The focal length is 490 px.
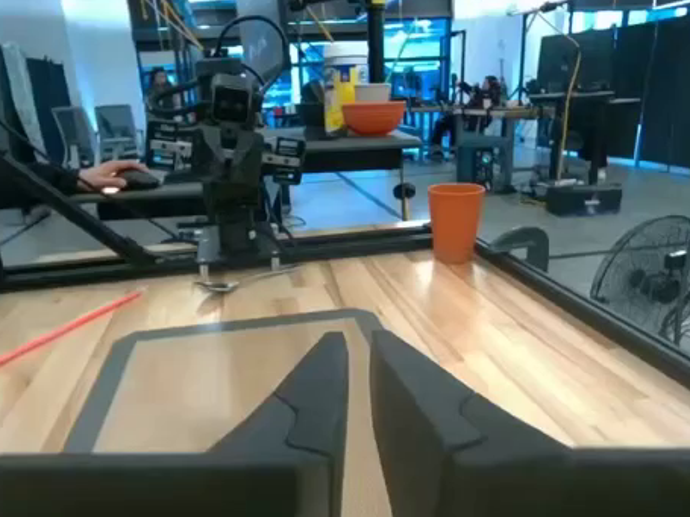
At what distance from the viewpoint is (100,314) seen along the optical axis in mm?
600

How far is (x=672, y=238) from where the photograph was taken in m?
1.900

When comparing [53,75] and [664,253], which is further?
[53,75]

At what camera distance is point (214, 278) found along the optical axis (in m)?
0.712

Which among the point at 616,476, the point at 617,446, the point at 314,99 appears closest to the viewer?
the point at 616,476

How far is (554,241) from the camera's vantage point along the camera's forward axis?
3.569 metres

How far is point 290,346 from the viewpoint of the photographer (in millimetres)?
511

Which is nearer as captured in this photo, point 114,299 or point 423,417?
point 423,417

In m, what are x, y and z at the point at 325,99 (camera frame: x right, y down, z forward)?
(-0.051, -0.396, 1.233)

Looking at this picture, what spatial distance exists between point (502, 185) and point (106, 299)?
487.0 cm

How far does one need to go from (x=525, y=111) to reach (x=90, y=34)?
4.257m

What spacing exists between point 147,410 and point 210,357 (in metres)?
0.096

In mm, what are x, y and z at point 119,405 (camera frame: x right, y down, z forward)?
(-198, 129, 416)

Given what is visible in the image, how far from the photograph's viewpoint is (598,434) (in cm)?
37.3

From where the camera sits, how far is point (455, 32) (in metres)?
4.884

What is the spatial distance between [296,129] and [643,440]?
43.78 inches

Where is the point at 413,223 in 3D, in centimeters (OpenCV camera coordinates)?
(12.2, -6.3, 91.0)

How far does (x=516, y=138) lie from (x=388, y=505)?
17.692ft

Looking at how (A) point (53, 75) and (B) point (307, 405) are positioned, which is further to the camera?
(A) point (53, 75)

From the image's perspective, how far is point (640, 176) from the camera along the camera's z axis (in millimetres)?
5515

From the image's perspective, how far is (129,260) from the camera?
72.5 cm

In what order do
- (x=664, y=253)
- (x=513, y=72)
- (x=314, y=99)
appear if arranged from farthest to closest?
(x=513, y=72) > (x=664, y=253) > (x=314, y=99)

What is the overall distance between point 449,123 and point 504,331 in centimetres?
513.3
